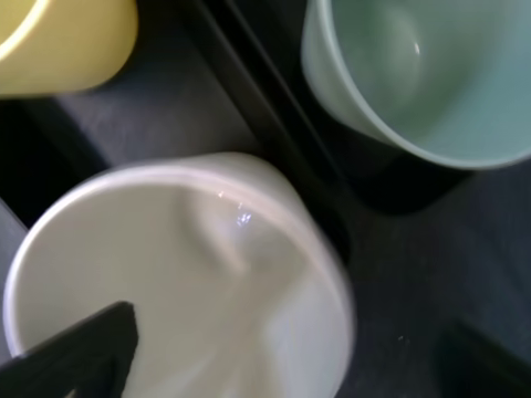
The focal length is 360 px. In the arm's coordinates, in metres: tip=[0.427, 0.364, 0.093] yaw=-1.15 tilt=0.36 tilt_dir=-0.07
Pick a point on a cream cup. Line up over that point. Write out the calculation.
Cream cup: at (172, 293)
Where the gripper would land: (264, 251)
Offset right in the image ~ -0.037 m
Offset up in the image ~ -0.015 m
Image right, in the arm's axes = (cos(yaw), sin(yaw)) = (cos(-1.15), sin(-1.15)) = (0.408, -0.913)
Image up, in the arm's axes = (-sin(yaw), cos(yaw)) = (0.913, 0.408)
Move = offset right * image right + offset up * image up = -0.037 * (0.408, -0.913) + (-0.015) * (0.913, 0.408) = (-0.029, 0.028) m
Target = tip + move = (0.427, 0.364) + (-0.029, 0.028) = (0.398, 0.392) m
Length of the move = sqrt((-0.029)**2 + 0.028**2) = 0.040 m
Lined up already (within 0.02 m)? 0.040 >= 0.02, so no
